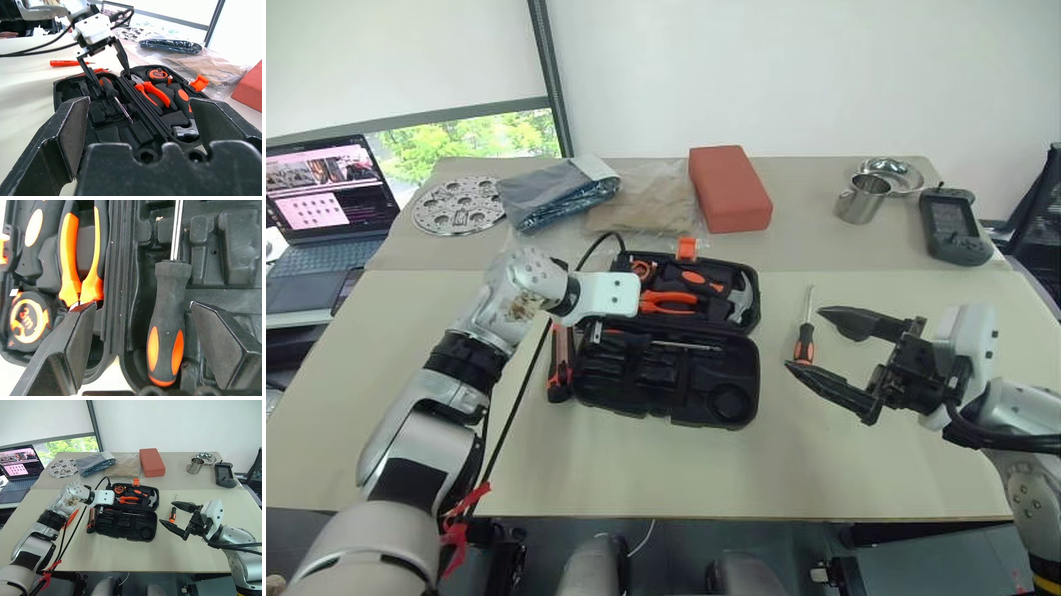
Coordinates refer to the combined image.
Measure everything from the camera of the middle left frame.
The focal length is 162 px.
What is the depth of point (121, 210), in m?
0.121
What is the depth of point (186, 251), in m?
0.112
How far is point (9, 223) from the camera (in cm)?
17.2
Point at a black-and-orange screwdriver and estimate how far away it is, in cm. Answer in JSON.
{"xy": [167, 327], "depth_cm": 9.8}
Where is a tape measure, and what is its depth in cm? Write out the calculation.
Position in the image: (27, 320)
Opposite edges: (29, 351), (33, 291)
Size in pixels = sqrt((33 - 29)^2 + (351 - 291)^2) = 60 px
Real size: about 5.6 cm
Depth = focal length * real size / size in pixels = 162 * 5.6 / 60 = 15.1 cm
